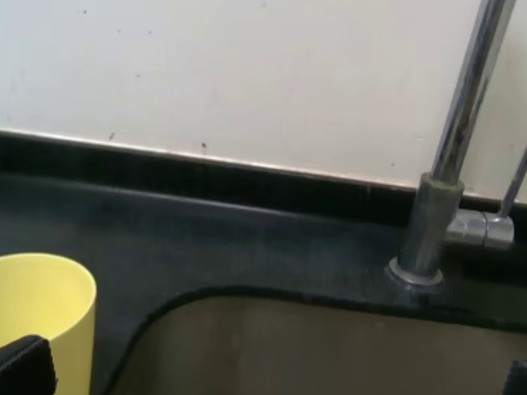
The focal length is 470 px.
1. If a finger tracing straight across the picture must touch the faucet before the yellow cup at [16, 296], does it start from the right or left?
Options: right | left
right
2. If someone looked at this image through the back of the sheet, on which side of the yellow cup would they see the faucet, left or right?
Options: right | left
left
